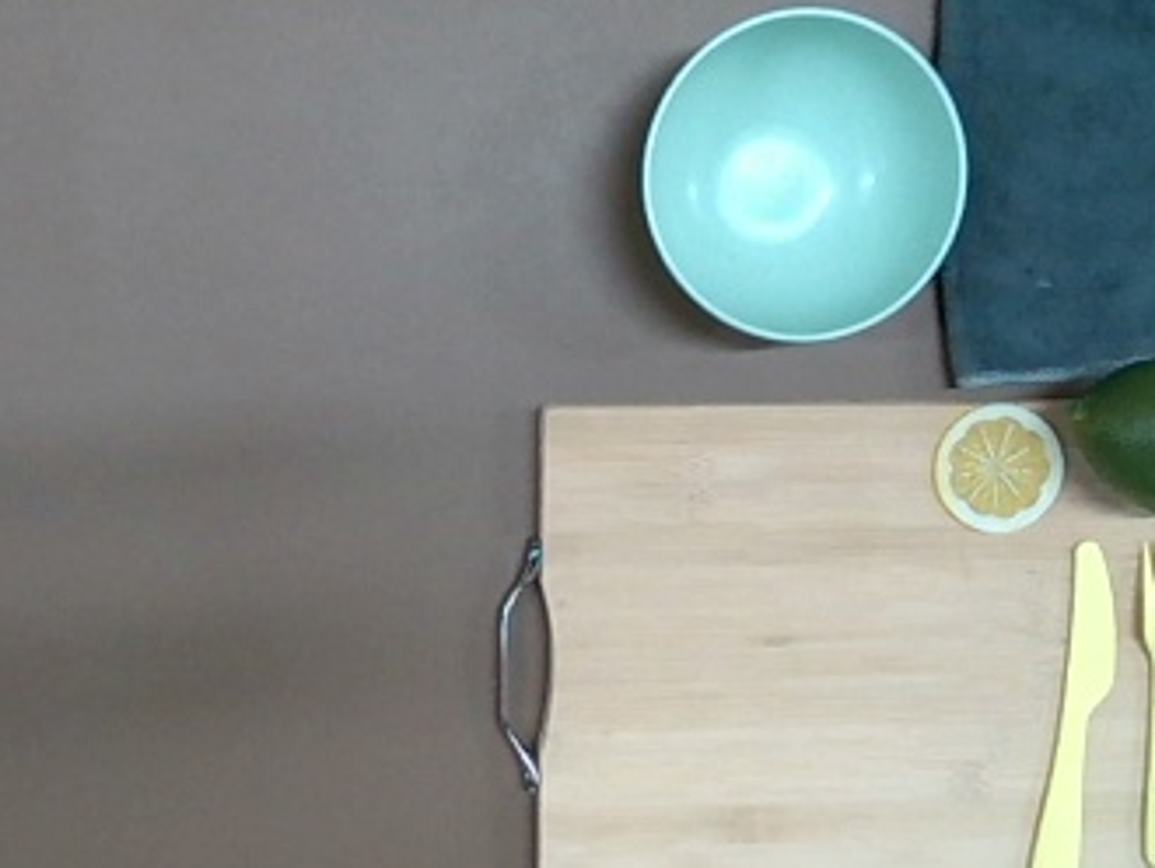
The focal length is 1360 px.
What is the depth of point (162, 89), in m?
0.58
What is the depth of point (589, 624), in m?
0.61
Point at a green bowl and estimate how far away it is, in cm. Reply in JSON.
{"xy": [806, 173], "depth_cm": 58.7}
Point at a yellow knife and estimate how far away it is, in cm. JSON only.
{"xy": [1069, 726], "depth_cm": 62.2}
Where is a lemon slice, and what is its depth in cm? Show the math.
Pixel: (999, 470)
Opposite edges: (936, 467), (1062, 467)
Size in pixels = 1062 - 936 = 126 px
Real size ~ 5.7 cm
Depth = focal length * real size / size in pixels = 1360 * 5.7 / 126 = 61.5 cm
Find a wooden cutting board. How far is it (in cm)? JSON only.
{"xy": [824, 673], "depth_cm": 61.6}
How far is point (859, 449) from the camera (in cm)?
60.6
